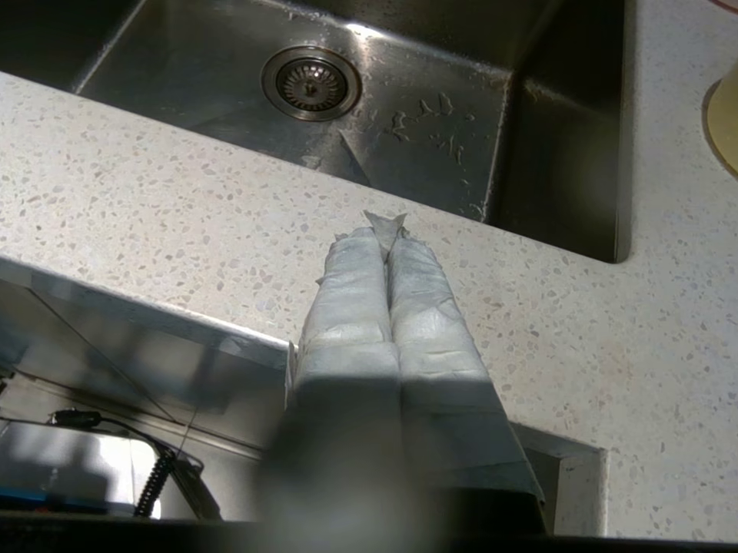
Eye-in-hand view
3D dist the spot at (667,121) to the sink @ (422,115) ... 31cm.
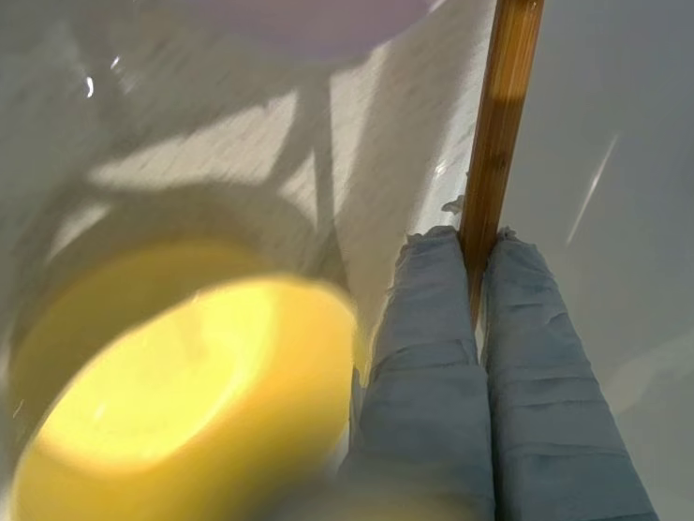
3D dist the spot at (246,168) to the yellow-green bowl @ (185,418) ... 11cm.
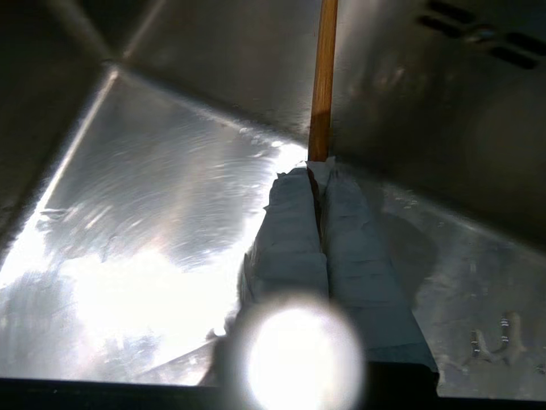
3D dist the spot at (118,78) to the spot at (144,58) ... 4cm.
